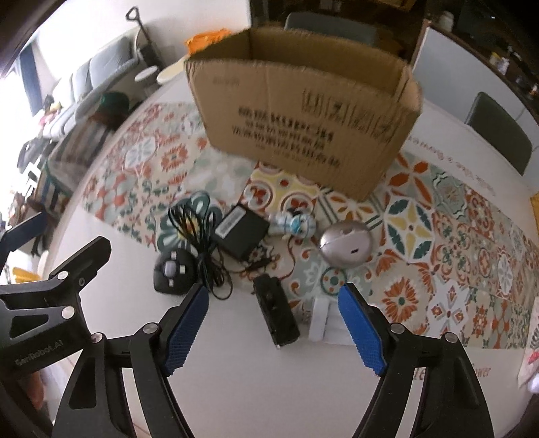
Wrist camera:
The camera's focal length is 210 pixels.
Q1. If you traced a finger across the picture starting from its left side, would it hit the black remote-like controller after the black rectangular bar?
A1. no

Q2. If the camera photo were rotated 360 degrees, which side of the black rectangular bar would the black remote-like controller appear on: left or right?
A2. left

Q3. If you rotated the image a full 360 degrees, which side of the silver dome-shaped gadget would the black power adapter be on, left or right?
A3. left

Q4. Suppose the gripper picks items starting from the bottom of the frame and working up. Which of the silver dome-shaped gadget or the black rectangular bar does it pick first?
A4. the black rectangular bar

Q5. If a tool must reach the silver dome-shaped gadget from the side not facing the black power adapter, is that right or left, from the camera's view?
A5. right

